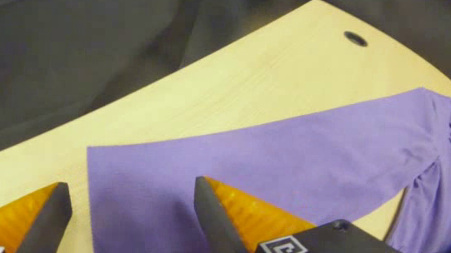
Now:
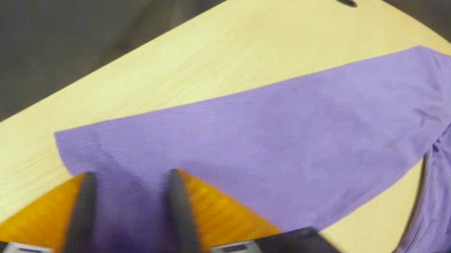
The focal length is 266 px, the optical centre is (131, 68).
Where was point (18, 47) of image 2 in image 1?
[41, 57]
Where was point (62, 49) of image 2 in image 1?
[82, 62]
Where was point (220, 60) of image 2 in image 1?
[232, 95]
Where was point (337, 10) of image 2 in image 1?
[347, 49]
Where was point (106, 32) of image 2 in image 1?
[126, 49]
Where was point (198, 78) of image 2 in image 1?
[211, 111]
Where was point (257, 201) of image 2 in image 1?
hidden
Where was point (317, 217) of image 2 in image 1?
hidden
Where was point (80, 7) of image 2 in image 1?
[104, 24]
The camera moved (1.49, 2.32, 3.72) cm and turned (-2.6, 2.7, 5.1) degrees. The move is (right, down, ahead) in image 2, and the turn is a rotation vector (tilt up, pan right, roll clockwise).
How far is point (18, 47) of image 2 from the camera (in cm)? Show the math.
In image 1: (41, 57)
Lens distortion: too large to triangulate
Estimated depth ~ 72.1 cm
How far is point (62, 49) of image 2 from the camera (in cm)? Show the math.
In image 1: (82, 62)
Lens distortion: small
Corrected for the turn = (82, 62) rotated by (2.6, -2.7, -5.1) degrees = (68, 55)
Parallax in x = 68 - 62 = 6 px, too small to triangulate
Estimated depth ~ 81.5 cm
